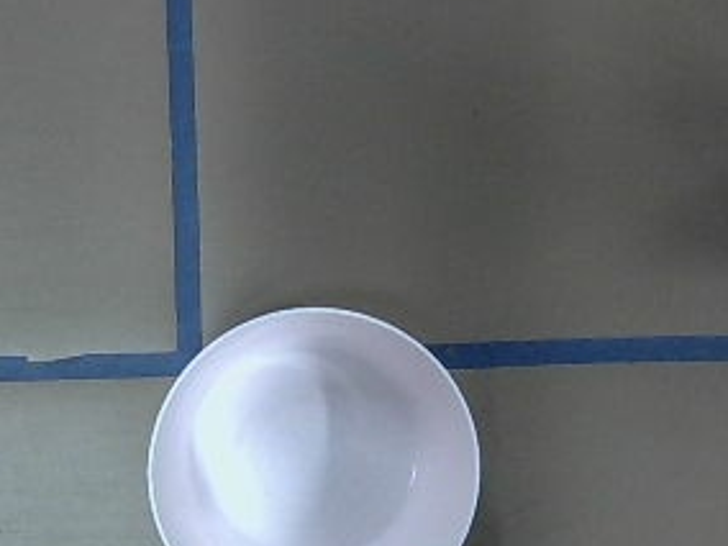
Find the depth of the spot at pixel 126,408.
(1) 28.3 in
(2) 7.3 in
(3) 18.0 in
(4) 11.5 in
(3) 18.0 in
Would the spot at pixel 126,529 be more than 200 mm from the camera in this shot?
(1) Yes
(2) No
(1) Yes
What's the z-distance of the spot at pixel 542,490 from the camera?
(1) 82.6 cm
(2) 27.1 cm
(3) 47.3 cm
(3) 47.3 cm
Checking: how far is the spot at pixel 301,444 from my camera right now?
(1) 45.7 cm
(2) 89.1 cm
(1) 45.7 cm
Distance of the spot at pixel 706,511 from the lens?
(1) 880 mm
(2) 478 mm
(2) 478 mm
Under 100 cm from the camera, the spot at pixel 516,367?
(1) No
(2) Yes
(2) Yes
